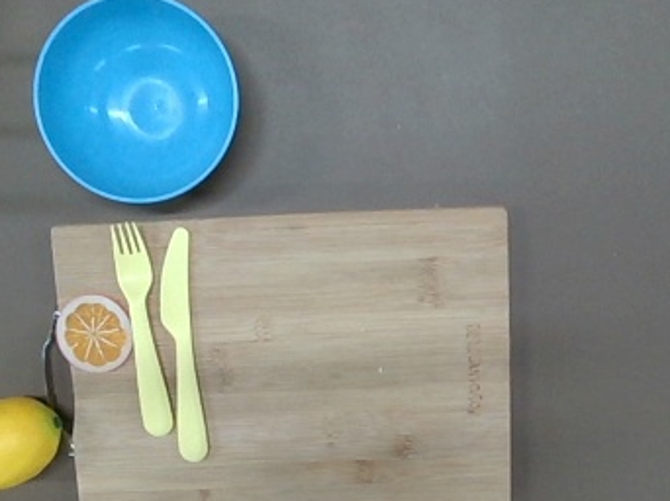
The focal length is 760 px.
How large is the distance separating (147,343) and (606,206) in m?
0.349

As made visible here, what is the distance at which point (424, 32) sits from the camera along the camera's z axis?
549mm

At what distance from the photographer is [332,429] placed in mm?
559

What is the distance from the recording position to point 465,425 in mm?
556

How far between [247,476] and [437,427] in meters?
0.148

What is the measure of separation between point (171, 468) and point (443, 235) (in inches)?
10.57

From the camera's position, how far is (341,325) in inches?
21.77

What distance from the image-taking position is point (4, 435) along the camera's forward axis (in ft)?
1.747

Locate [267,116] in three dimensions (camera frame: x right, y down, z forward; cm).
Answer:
(-4.8, -9.6, 55.7)

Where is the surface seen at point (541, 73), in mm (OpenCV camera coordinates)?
(147, -125, 549)

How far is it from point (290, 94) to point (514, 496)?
34.6cm

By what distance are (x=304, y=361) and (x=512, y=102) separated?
239 mm

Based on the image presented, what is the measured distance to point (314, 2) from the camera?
1.804 feet

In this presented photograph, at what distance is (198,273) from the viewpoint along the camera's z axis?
552mm

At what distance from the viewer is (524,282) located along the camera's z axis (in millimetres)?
560

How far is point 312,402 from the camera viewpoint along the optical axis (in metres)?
0.558

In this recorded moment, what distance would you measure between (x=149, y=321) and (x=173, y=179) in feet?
0.347

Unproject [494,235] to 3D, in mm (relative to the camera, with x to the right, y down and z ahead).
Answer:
(114, -10, 544)
